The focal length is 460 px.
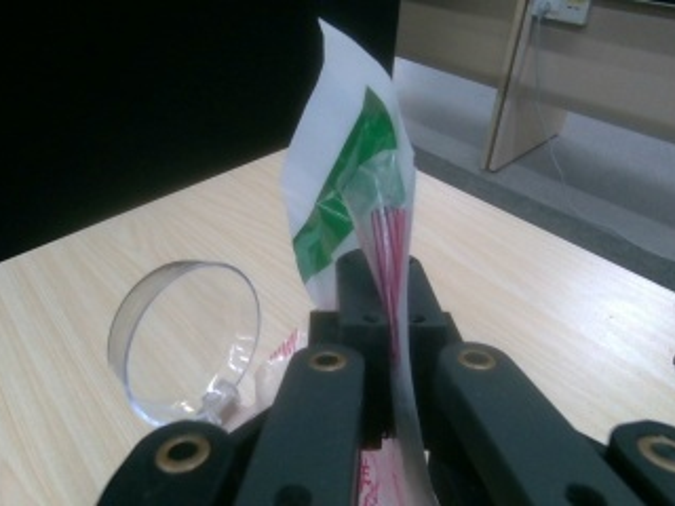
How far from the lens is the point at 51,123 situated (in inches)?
26.65

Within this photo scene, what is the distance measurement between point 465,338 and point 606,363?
116 millimetres

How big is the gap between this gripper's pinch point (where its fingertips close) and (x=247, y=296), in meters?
0.14

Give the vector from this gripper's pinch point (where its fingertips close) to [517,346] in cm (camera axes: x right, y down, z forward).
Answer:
(14.8, 7.4, 28.5)

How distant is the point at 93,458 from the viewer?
1.040ft

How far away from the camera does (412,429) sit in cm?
7.5

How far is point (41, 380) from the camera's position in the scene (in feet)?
1.20

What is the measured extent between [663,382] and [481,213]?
0.25 m

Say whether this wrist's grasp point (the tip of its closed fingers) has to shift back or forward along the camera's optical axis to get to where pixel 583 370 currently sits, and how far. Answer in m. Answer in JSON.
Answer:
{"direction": "forward", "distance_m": 0.267}

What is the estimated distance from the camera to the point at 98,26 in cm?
66.1

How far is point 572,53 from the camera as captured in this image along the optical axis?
1.47 m

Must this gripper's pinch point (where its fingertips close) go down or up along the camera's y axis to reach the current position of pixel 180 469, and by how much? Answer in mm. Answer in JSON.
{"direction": "down", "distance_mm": 19}

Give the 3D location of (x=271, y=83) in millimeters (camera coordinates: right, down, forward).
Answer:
(-138, -353, 948)

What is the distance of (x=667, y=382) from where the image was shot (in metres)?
0.37

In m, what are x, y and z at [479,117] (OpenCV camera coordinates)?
(0.690, -0.660, 2.232)

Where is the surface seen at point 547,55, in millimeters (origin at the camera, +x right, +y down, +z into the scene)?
(697, -656, 1527)

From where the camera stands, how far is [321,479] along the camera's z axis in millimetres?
49

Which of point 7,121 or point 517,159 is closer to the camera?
point 7,121

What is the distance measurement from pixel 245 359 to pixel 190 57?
2.321 feet

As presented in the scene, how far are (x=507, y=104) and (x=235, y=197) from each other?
55.22 inches

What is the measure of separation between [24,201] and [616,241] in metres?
1.65

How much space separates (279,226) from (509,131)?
151.2 cm

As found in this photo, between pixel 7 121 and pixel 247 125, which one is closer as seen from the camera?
pixel 7 121

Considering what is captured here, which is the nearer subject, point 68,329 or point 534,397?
point 534,397

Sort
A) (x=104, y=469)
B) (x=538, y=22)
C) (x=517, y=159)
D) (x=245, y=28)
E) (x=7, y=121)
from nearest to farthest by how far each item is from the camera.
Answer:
(x=104, y=469) < (x=7, y=121) < (x=245, y=28) < (x=538, y=22) < (x=517, y=159)

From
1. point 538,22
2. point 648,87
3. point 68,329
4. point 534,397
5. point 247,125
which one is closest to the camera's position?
point 534,397

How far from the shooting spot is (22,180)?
0.68 m
